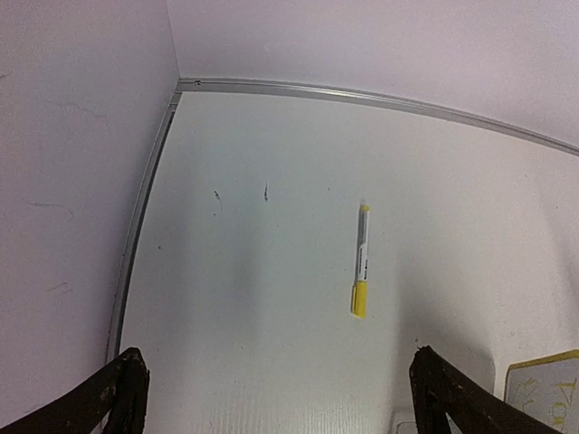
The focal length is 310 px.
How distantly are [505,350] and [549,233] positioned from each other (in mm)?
243

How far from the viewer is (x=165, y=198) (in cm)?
38.3

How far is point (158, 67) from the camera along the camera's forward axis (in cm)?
40.7

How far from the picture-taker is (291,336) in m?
0.31

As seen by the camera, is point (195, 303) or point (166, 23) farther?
point (166, 23)

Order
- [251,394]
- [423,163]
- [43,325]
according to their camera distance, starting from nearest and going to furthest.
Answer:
[43,325] → [251,394] → [423,163]

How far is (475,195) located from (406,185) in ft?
0.41

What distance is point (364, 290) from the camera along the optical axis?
1.119 ft

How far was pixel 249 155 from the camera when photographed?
0.42 metres

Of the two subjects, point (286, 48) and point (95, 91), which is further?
point (286, 48)

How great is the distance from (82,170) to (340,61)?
0.43 m

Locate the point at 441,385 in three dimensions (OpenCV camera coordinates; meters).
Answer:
(0.046, 0.051, 0.071)

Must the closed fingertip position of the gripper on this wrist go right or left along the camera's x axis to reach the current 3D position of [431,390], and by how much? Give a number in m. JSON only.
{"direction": "right", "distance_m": 0.046}

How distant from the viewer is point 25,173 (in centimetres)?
17.6

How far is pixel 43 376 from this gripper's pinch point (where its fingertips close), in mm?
239

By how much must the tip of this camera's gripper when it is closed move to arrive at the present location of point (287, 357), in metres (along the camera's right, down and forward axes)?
(0.006, 0.104, 0.210)

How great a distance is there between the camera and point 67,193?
0.771ft

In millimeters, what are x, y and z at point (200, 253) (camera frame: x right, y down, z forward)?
(-96, 50, 352)

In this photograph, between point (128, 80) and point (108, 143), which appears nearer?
point (108, 143)

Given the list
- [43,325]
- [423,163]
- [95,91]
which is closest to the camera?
[43,325]

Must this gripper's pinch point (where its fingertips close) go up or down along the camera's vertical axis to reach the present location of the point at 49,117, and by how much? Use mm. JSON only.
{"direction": "up", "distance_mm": 129}

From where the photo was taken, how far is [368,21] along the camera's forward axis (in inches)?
15.98

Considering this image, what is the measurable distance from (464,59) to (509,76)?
0.11 meters

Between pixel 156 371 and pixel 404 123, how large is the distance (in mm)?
510

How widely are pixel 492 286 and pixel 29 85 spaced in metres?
0.56

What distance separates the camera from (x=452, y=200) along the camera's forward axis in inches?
16.25

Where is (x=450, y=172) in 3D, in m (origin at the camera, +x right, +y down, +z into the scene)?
(0.269, -0.062, 0.438)
